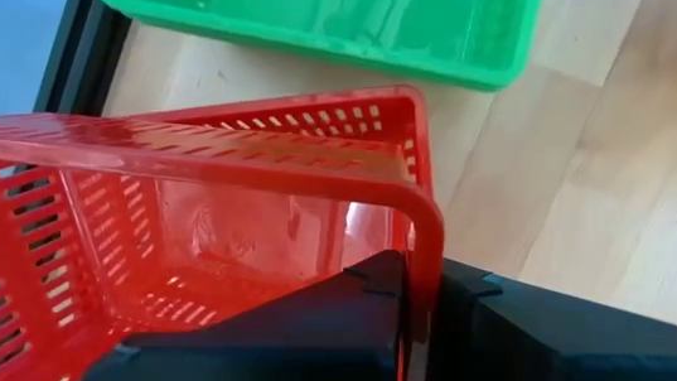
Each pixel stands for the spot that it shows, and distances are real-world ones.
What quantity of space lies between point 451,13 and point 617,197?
0.12m

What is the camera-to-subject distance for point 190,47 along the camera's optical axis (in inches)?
8.70

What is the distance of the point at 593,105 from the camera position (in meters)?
0.20

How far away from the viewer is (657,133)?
0.636 feet

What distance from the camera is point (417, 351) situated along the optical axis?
0.274 ft

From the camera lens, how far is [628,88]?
0.642 feet

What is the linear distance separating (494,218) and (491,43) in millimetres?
87

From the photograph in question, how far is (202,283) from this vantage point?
0.20 meters

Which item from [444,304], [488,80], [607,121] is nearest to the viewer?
[444,304]

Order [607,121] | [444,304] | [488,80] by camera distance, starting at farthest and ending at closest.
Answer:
[607,121] > [488,80] > [444,304]

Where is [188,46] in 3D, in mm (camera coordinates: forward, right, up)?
(221, -78, 76)

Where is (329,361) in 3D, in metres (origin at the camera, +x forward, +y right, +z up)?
(0.035, -0.001, -0.015)

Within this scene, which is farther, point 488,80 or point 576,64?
point 576,64

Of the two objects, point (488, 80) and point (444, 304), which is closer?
point (444, 304)

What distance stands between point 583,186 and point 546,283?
53 millimetres

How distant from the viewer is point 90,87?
220mm

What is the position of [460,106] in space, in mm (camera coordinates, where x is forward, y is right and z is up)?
(206, 63, 43)

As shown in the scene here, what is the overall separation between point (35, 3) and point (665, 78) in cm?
33.1

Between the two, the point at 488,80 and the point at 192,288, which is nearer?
the point at 488,80

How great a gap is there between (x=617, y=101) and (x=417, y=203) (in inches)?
7.12

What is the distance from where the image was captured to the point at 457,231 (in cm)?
20.9

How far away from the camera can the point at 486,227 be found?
0.21m

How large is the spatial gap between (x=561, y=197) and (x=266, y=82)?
0.16 meters
